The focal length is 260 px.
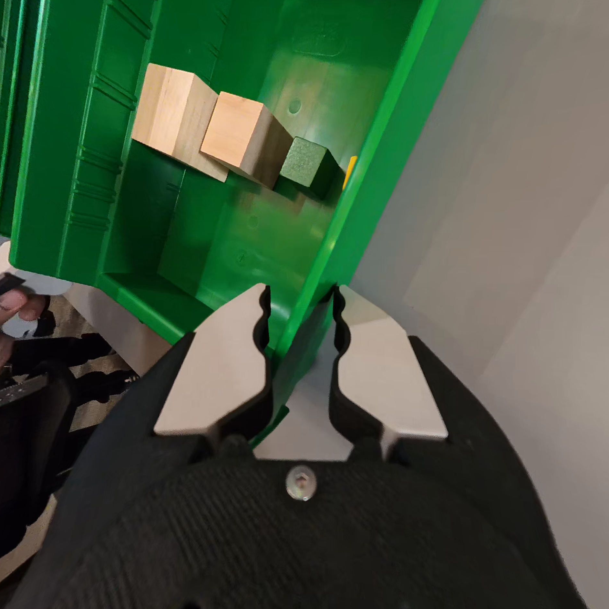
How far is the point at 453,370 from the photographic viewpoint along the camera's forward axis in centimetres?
16.1

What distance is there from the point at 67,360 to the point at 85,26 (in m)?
1.476

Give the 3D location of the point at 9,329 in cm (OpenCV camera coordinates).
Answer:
(-25.7, 2.1, 22.4)

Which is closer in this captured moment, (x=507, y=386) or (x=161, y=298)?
(x=507, y=386)

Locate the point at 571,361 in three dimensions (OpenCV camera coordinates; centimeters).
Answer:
(14.0, 3.0, 13.8)

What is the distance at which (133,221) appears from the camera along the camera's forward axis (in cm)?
21.6

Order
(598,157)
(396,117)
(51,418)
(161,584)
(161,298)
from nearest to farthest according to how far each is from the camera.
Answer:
1. (161,584)
2. (396,117)
3. (598,157)
4. (161,298)
5. (51,418)

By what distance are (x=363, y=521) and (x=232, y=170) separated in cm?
21.4

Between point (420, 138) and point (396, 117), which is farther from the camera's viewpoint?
point (420, 138)

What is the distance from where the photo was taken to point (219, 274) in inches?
8.85

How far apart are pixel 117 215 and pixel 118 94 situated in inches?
3.23

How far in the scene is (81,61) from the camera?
15.7 centimetres

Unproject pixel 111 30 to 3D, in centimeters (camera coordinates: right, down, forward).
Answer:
(-12.1, -17.2, 16.0)

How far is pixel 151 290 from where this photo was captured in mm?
216

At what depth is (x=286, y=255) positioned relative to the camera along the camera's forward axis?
19.7 centimetres

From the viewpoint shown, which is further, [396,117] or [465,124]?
[465,124]

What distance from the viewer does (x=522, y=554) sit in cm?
4.6

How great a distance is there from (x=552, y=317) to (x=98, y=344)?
1654 mm

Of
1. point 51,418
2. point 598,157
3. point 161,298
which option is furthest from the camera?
point 51,418

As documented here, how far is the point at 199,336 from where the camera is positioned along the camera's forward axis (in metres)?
0.092

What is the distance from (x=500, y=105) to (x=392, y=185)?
7.5 centimetres

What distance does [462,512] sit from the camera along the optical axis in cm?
4.7

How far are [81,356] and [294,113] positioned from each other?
1546 mm
